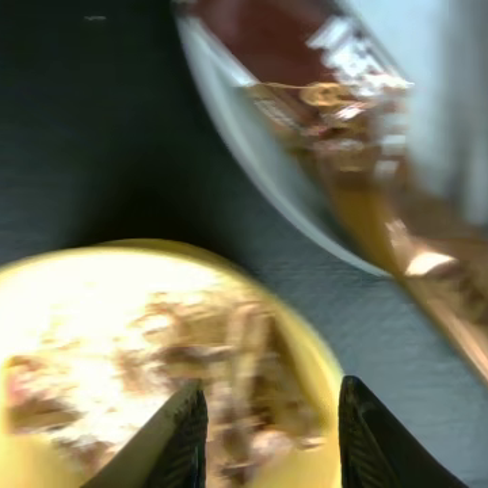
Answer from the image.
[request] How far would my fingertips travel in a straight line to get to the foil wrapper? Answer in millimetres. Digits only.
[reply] 81
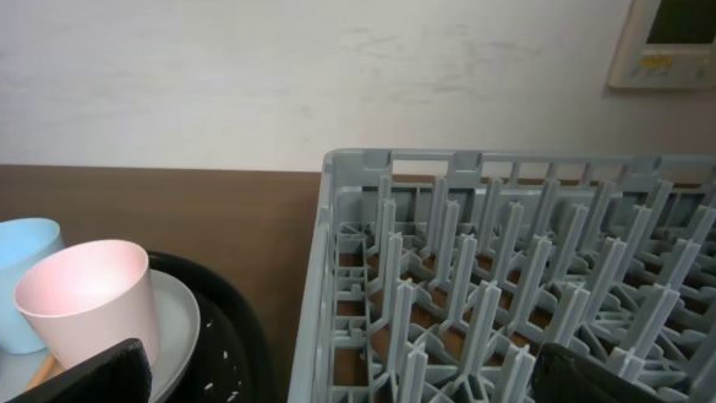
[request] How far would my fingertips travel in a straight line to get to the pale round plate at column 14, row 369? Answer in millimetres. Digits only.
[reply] 312
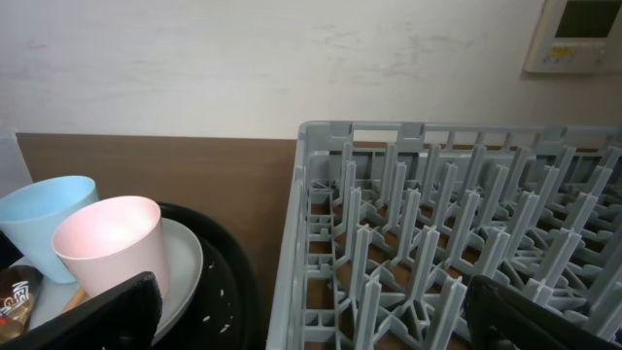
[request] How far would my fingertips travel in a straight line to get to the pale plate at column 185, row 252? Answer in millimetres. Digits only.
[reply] 276
